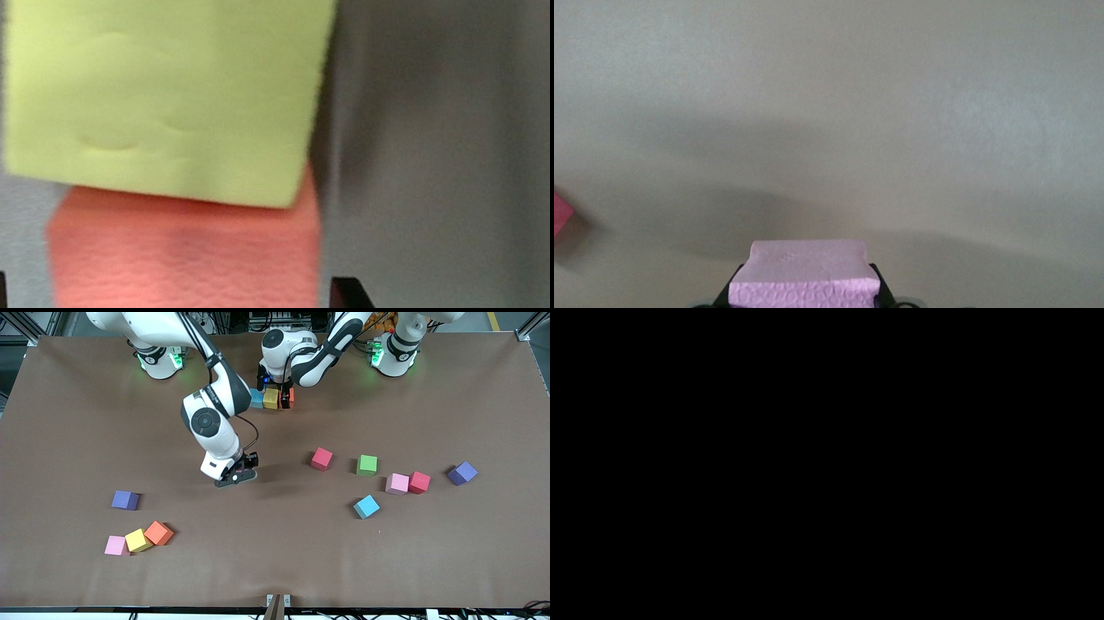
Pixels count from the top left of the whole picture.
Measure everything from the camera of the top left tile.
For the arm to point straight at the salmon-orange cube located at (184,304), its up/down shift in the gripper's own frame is 2 cm up.
